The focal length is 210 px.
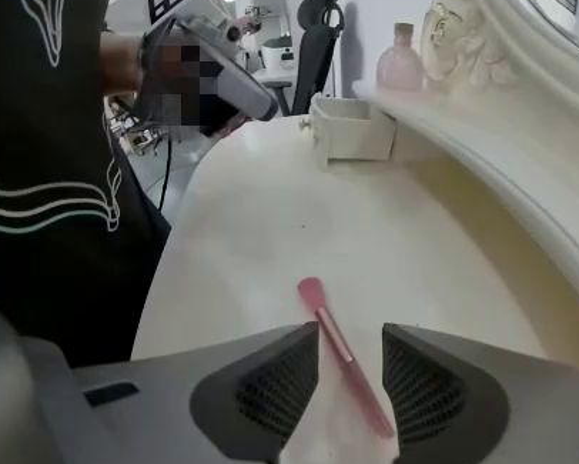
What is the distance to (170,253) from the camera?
9.24 inches

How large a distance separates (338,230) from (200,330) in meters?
0.151

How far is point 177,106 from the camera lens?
218 mm

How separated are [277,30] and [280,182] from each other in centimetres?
351.8

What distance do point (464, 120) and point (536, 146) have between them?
83 millimetres

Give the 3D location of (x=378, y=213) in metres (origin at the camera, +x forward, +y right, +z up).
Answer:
(0.216, 0.095, 0.020)

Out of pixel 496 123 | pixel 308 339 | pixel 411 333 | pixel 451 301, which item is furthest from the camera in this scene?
pixel 496 123

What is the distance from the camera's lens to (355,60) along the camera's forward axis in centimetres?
74.3

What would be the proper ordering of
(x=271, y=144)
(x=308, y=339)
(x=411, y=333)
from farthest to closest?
(x=271, y=144) > (x=308, y=339) > (x=411, y=333)

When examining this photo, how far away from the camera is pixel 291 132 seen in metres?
0.429

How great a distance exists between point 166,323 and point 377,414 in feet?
0.570

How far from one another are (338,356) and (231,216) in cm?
19.1

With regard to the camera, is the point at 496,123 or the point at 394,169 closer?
the point at 496,123

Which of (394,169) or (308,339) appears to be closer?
(308,339)

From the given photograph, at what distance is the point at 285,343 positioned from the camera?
0.089 meters

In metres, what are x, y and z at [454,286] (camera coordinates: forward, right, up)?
(0.139, 0.131, -0.047)

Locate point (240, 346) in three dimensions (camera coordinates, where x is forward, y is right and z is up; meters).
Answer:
(0.087, -0.022, -0.047)

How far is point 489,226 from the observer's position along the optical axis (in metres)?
0.167

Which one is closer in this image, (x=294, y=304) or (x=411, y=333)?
(x=411, y=333)

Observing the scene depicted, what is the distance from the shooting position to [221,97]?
176mm

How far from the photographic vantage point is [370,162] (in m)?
0.294

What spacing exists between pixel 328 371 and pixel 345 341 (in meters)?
0.023

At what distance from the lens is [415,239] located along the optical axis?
181mm
